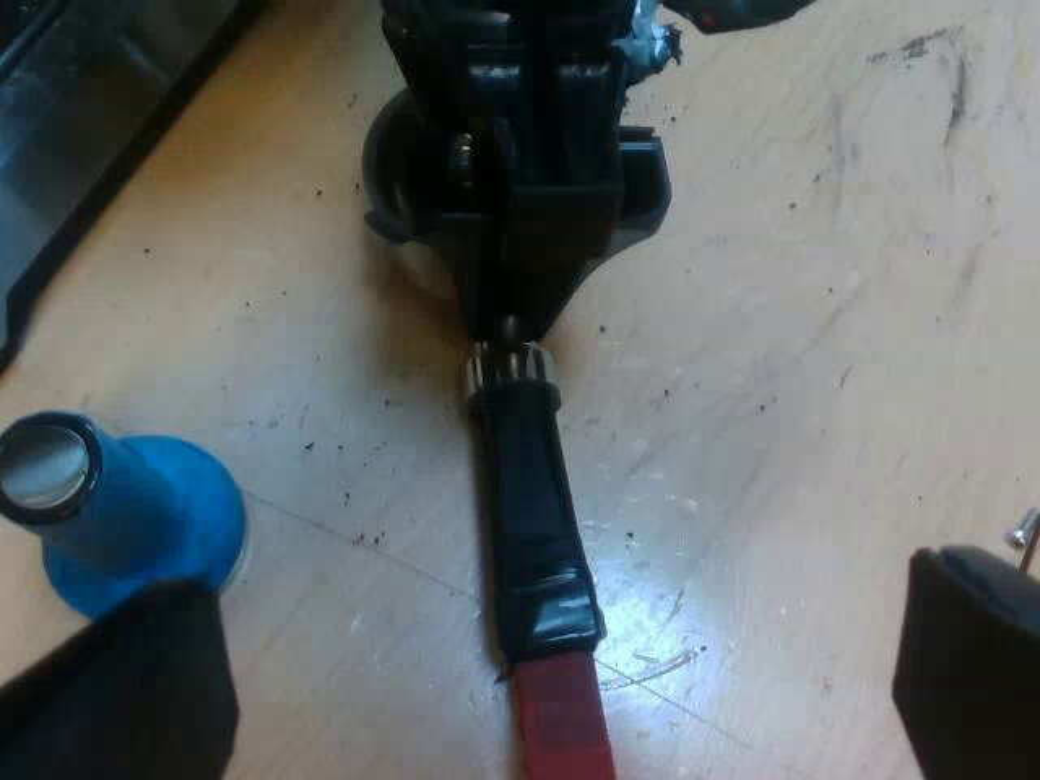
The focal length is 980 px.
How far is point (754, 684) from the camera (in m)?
0.262
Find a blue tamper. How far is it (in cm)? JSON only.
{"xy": [132, 512], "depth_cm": 22.0}
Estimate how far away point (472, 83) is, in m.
0.180
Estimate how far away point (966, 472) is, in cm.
28.4
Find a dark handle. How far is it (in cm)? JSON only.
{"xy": [546, 610], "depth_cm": 24.4}
